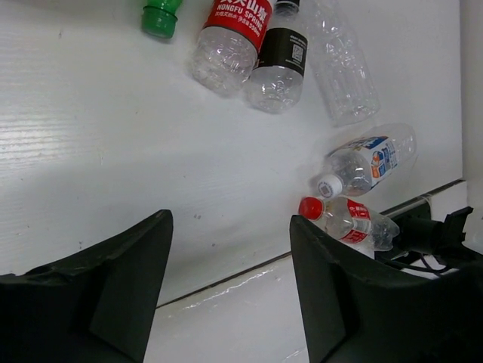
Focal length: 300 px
if the hand moves 200 millimeters straight ahead, does it still fall short of the red-capped bottle at x=351, y=223 Nope.
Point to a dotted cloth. No dotted cloth in this image.
